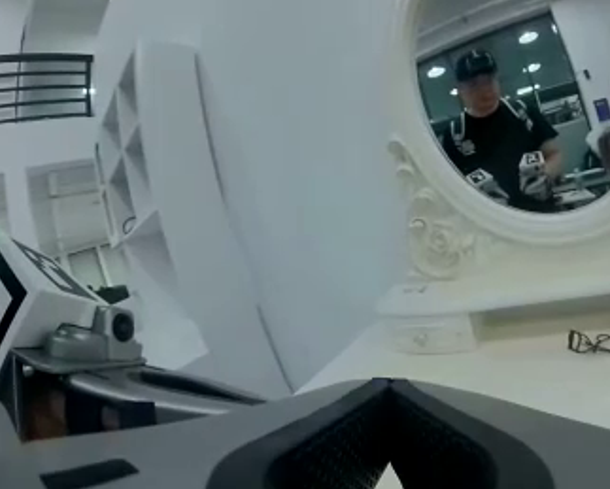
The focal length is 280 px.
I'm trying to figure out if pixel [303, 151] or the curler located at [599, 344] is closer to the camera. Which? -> the curler located at [599, 344]
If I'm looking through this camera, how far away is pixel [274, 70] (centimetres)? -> 80.3 cm
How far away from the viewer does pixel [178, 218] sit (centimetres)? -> 97.7 cm
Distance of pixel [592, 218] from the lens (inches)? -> 12.3 in
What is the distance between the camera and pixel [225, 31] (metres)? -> 0.931 m
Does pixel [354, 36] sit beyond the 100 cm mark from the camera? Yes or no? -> no
